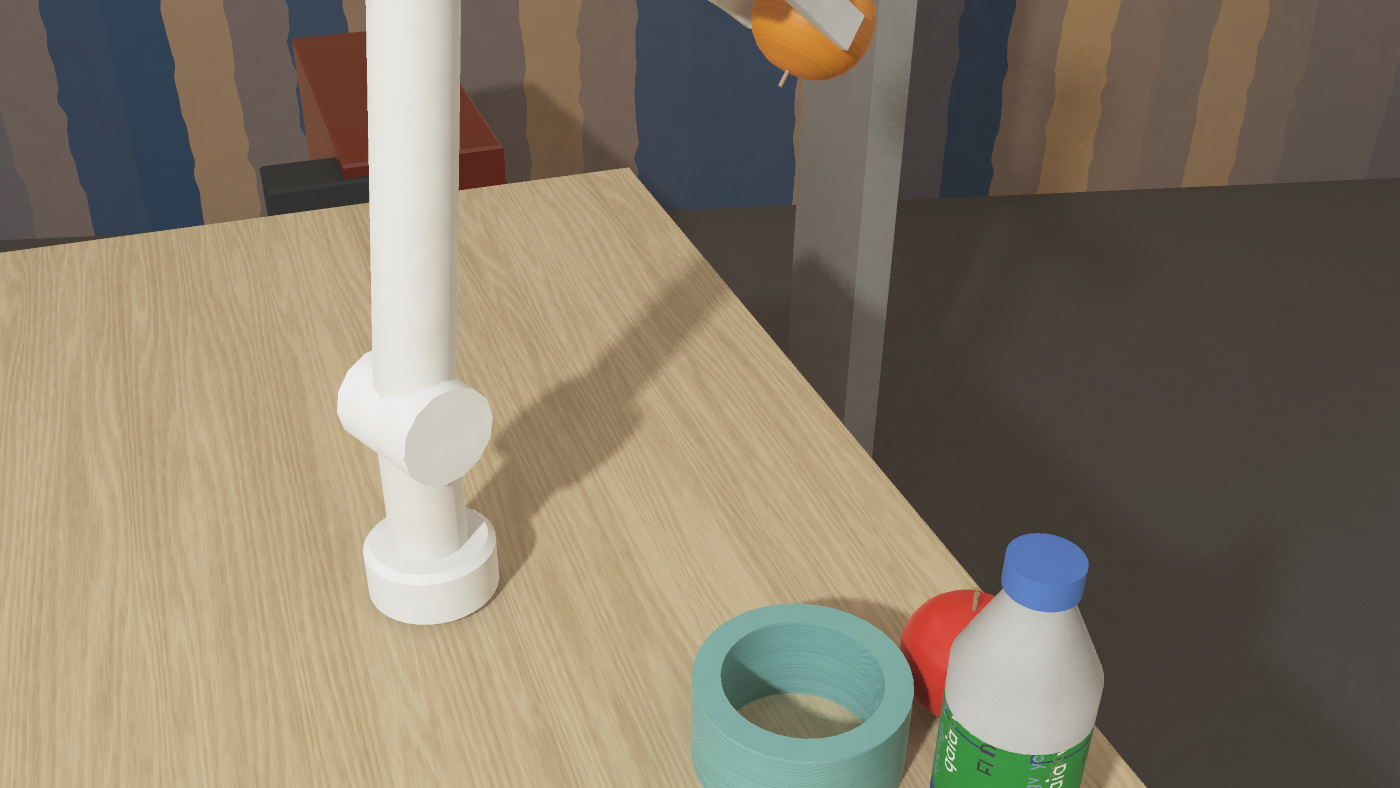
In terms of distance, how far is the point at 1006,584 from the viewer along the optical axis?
505mm

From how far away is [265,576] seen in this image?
759mm

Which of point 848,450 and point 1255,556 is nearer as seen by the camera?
point 848,450

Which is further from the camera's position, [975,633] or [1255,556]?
[1255,556]

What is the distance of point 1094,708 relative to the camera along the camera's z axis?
518 mm

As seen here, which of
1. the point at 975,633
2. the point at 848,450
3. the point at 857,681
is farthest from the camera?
the point at 848,450

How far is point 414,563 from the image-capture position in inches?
28.18

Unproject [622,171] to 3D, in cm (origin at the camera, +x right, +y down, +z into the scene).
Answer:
(-7.0, -20.2, 124.0)

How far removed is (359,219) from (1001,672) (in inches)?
31.24

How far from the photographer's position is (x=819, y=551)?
78.4cm

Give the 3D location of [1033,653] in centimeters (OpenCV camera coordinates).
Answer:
(12.3, 9.6, 50.4)

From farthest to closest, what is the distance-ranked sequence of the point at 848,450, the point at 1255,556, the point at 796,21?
the point at 1255,556, the point at 848,450, the point at 796,21

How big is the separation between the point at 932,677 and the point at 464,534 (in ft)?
0.84

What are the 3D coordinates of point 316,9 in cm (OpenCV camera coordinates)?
(-77.6, -77.8, 275.8)

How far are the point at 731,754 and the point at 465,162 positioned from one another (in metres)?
1.26

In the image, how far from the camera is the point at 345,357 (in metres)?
0.96

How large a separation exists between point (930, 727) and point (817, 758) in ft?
0.34

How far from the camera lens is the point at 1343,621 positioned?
195.7cm

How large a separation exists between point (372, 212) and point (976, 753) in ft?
1.17

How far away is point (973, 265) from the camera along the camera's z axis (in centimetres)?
288.9

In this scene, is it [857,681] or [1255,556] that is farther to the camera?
[1255,556]

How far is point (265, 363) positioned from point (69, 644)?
284mm

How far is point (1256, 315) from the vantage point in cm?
272.1
